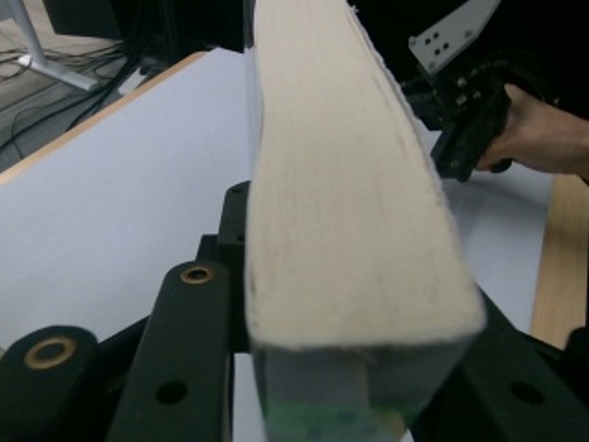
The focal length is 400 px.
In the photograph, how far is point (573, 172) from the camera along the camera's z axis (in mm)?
351

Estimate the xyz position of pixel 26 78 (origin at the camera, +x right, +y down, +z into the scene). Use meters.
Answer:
(-1.255, -0.670, 1.772)

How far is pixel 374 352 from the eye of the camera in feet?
0.160

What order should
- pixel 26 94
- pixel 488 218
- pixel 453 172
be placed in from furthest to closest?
pixel 26 94 > pixel 488 218 > pixel 453 172

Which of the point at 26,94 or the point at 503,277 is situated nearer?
the point at 503,277

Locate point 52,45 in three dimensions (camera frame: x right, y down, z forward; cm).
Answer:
(-126.5, -92.0, 198.5)

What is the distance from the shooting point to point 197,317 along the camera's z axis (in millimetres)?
64

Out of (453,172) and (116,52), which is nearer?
(453,172)

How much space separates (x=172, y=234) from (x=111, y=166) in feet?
0.421

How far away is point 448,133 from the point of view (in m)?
0.336

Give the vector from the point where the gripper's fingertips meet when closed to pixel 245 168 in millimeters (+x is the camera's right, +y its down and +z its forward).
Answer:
(-58, -64, 326)

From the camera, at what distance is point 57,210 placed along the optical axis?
0.378 meters

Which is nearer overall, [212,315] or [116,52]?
[212,315]

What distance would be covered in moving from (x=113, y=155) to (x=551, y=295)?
0.466 metres

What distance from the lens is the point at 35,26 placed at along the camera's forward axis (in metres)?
2.101

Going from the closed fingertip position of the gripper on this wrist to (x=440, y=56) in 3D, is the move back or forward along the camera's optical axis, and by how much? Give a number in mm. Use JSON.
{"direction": "forward", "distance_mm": 191}

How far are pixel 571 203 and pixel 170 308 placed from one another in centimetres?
51.8

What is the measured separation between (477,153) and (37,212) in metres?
0.406

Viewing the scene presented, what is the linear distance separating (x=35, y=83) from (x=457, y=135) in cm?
201.6

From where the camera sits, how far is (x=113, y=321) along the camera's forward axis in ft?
0.995

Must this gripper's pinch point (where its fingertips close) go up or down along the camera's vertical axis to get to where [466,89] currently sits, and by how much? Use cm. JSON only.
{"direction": "up", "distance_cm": 11.0}

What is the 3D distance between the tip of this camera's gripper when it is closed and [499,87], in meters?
0.280

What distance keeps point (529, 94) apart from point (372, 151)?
1.123 ft

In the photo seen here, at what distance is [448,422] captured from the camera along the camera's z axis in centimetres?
6.1

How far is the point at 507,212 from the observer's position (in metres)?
0.419

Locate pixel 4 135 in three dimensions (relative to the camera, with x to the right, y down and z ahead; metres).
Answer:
(-1.137, -0.336, 1.478)

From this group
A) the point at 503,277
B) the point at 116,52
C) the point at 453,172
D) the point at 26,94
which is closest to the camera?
the point at 453,172
